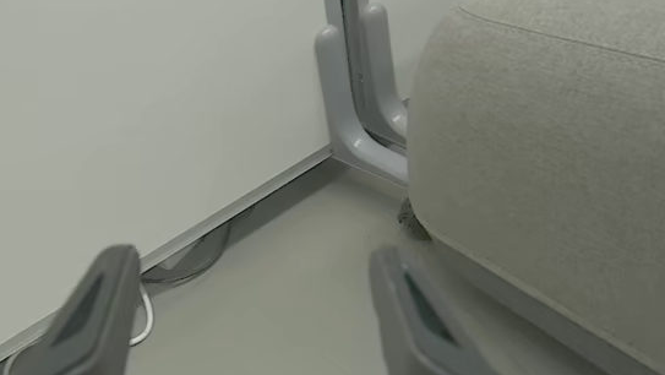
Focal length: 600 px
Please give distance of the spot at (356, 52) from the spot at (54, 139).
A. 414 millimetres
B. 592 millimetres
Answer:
A
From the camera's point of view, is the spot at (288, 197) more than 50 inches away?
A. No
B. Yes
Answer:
A
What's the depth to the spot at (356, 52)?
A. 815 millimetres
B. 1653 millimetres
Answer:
A
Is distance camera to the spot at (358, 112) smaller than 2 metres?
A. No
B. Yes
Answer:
B
